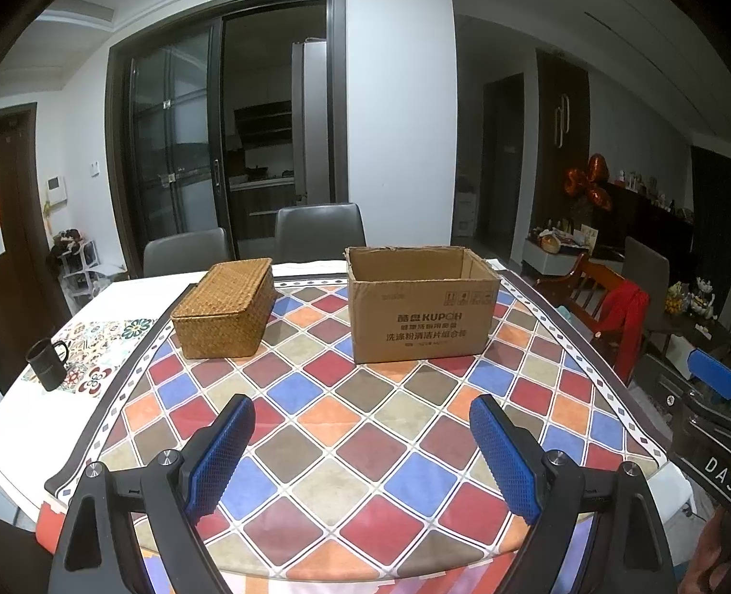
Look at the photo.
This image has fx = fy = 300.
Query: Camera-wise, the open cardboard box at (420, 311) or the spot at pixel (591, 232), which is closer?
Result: the open cardboard box at (420, 311)
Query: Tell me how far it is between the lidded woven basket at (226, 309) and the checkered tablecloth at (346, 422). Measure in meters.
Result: 0.272 m
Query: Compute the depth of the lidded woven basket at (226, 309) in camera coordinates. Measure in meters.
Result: 0.461 m
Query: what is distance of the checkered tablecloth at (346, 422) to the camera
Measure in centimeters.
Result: 37.2 cm
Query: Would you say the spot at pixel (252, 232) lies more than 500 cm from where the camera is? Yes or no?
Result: no
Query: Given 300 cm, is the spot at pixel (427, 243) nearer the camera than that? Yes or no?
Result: yes
